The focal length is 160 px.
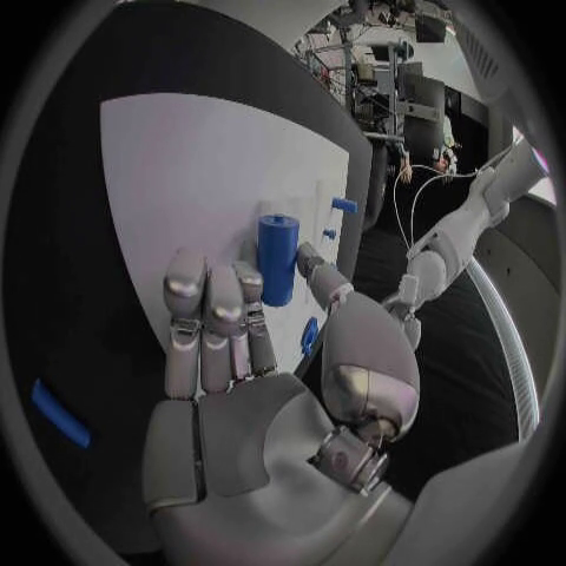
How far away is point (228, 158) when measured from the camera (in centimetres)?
9.8

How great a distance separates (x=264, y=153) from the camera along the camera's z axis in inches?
4.79

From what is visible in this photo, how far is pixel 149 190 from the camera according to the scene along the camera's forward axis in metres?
0.065

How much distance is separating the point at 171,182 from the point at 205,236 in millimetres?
39

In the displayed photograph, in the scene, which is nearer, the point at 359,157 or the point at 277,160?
the point at 277,160

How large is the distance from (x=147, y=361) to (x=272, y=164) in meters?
0.171

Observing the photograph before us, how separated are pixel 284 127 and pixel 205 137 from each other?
8.6 cm

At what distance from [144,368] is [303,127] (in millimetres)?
245

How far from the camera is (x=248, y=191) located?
0.122m

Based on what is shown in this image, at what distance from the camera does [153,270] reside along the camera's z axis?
8.0cm

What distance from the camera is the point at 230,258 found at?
0.420ft

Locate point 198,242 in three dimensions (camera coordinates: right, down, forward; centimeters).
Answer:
(-5.6, -2.2, 10.1)

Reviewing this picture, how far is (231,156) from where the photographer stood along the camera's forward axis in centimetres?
9.9

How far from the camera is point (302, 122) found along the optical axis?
14.7cm

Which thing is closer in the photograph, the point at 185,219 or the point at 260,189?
the point at 185,219

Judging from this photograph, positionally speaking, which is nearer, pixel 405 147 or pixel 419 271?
pixel 419 271

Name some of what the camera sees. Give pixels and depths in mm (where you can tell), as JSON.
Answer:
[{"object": "blue peg", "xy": [343, 205], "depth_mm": 236}, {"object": "short blue bar", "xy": [59, 413]}, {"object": "board", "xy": [189, 164], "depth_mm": 79}, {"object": "upright blue cylinder", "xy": [280, 258], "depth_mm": 136}]

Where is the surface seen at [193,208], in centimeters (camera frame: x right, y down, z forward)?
(-5.5, -3.9, 9.1)
